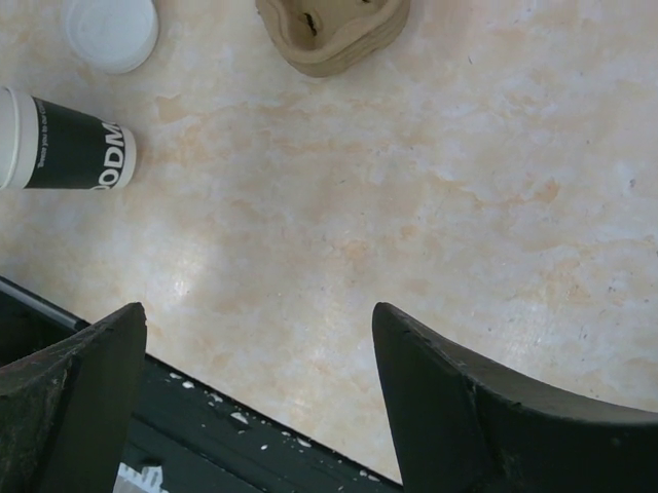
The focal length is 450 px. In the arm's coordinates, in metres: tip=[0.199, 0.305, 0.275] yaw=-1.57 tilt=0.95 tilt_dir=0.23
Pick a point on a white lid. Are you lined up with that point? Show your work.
White lid: pixel (111, 26)
Where the gripper would land if it went straight down: (350, 286)
Error right in the image ≈ -0.230 m
Error up in the image ≈ 0.256 m
Image right, in the arm's axes = (cos(yaw), sin(yaw)) = (cos(-1.57), sin(-1.57)) = (0.001, -1.000)
Image up, in the arm's axes = (-sin(yaw), cos(yaw)) = (1.000, 0.001)
Move = error right × image right + error up × image up = -0.230 × (0.001, -1.000) + 0.256 × (1.000, 0.001) = (0.256, 0.230) m
Target = tip + move = (0.199, 0.305) + (0.256, 0.230) = (0.455, 0.535) m
Distance to move = √(0.256² + 0.230²) = 0.344 m
Lined up (within 0.02 m)? 0.344 ≥ 0.02, so no
